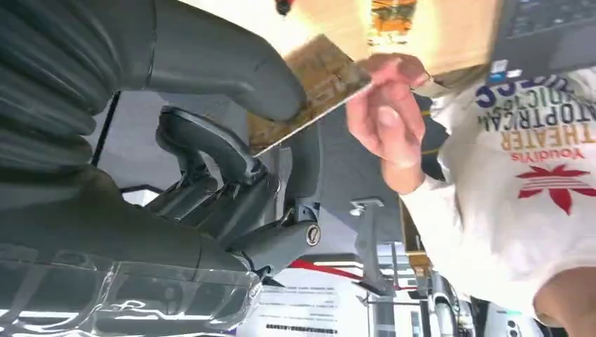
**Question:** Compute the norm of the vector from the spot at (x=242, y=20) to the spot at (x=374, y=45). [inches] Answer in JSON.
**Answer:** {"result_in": 7.1}

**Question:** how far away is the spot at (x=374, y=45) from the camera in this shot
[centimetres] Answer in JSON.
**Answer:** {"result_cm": 41.8}

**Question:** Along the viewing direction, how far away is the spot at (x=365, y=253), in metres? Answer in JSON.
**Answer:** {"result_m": 2.734}

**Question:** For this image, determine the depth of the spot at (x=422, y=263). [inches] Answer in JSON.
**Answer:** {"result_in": 76.2}

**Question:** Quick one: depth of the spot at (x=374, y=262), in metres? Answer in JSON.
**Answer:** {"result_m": 2.687}

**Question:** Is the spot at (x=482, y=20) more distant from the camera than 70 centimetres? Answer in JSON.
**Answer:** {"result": false}

